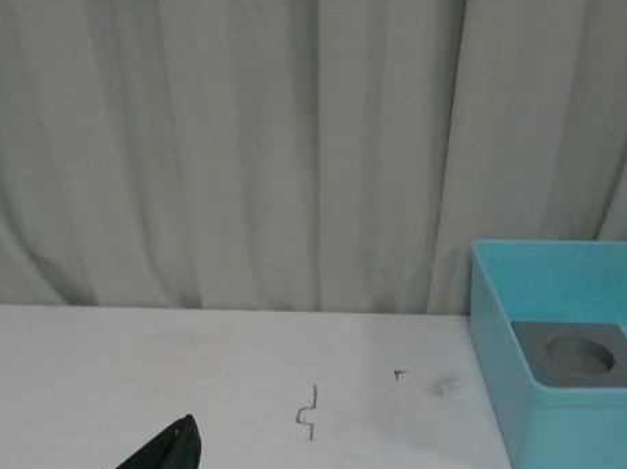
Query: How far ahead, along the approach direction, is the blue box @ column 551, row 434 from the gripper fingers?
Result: Approximately 0.208 metres
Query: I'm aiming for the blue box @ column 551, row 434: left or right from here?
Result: Right
